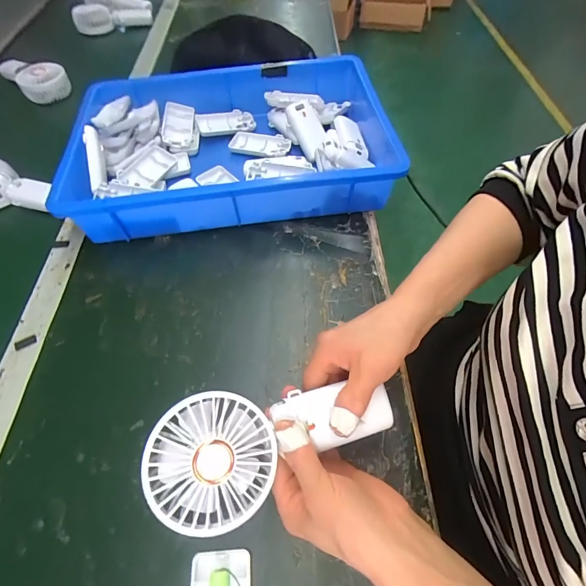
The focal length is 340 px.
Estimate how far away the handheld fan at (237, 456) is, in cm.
25.3
